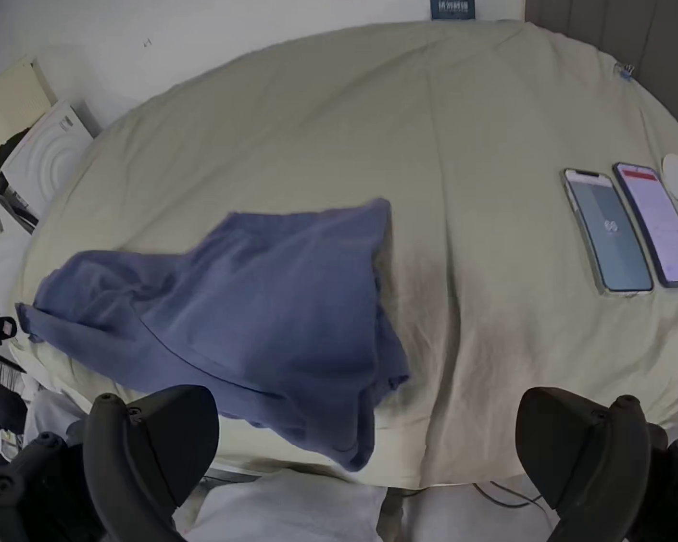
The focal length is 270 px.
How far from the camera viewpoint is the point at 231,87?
1.772 ft

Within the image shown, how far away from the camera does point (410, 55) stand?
0.404 meters

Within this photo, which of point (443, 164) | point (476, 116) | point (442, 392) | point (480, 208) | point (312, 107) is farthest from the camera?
point (312, 107)

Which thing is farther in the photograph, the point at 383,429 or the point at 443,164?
the point at 443,164

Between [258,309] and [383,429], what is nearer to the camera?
[383,429]

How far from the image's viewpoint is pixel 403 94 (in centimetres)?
32.8

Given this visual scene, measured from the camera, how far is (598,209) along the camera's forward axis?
7.05 inches

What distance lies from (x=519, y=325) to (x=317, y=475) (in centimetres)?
18.0

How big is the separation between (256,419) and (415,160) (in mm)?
280

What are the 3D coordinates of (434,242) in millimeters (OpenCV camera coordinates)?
(77, -23, 210)

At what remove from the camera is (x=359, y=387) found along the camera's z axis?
0.165 metres

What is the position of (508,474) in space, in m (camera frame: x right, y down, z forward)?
(0.108, 0.139, 0.124)

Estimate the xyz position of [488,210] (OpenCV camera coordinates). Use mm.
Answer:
(131, -53, 211)

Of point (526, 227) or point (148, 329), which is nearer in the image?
point (526, 227)

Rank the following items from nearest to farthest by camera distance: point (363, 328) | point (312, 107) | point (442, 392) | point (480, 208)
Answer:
point (442, 392)
point (363, 328)
point (480, 208)
point (312, 107)

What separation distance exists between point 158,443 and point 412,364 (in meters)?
0.152

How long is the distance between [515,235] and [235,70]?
868mm

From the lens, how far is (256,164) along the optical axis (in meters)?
0.319

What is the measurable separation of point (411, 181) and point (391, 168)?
0.092 ft

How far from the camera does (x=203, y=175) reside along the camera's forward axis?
1.121 feet

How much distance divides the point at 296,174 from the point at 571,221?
0.287 metres

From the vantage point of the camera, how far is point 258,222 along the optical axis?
26.5 centimetres

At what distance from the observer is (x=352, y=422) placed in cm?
15.5
